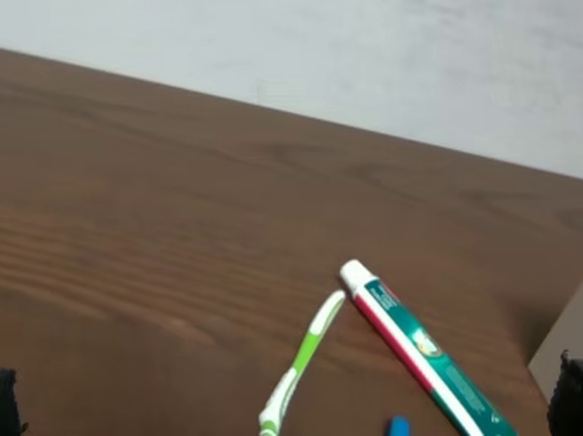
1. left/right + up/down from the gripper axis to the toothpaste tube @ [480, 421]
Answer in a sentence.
In the gripper's own frame, pointing the fingers straight at the toothpaste tube @ [480, 421] calls for a shift of 10.9 cm right and 16.4 cm down.
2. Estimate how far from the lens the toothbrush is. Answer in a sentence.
The toothbrush is at a depth of 27.7 cm.
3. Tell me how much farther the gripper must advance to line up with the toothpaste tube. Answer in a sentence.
The approach depth from the fingertips to the toothpaste tube is about 14.2 cm.
